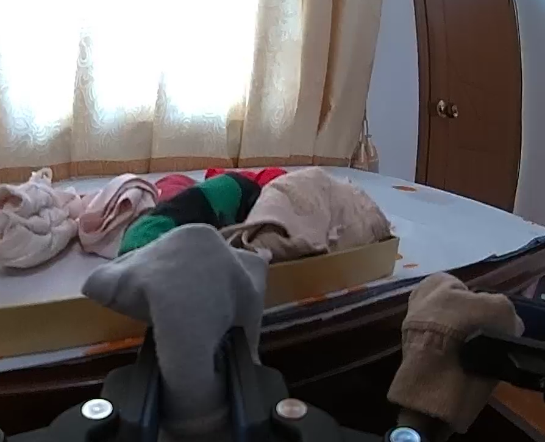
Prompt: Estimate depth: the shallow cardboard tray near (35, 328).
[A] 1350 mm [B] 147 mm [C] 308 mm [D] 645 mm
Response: [B]

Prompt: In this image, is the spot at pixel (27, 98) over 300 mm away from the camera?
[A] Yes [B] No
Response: [A]

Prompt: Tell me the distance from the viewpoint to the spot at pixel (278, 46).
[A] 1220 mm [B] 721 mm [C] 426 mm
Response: [B]

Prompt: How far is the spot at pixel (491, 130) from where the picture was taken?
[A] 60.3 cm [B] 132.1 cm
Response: [B]

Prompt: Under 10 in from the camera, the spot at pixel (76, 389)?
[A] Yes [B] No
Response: [A]

